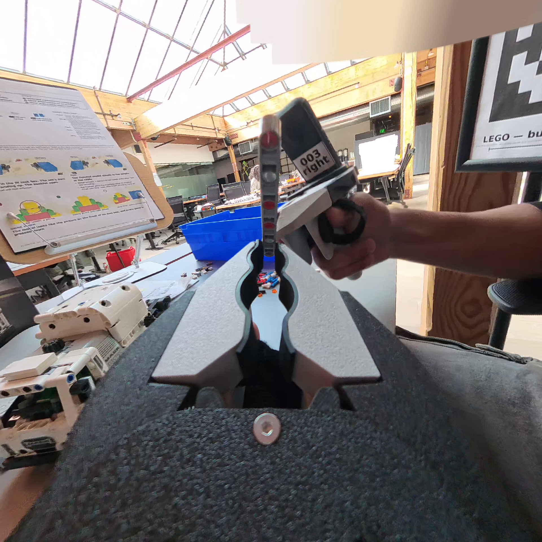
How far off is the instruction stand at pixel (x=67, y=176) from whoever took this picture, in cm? 50.6 centimeters
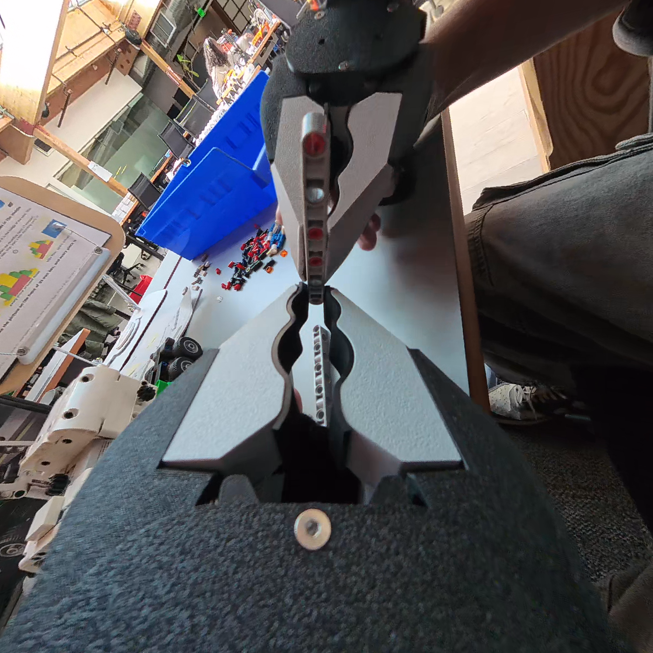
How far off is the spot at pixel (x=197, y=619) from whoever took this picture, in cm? 4.0 centimeters
